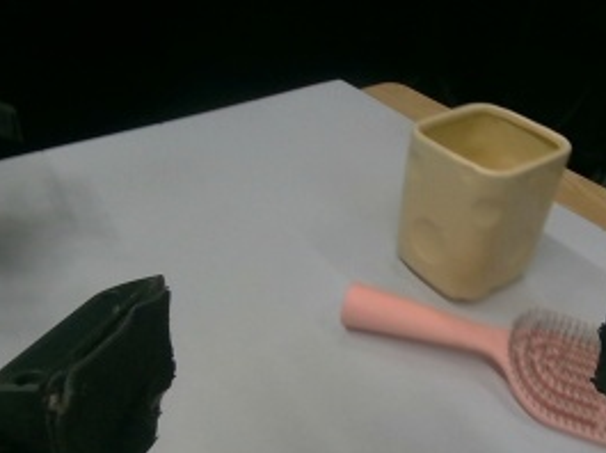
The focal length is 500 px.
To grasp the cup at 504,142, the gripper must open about 0.10 m.
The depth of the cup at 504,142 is 0.35 m.
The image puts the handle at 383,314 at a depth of 0.31 m.
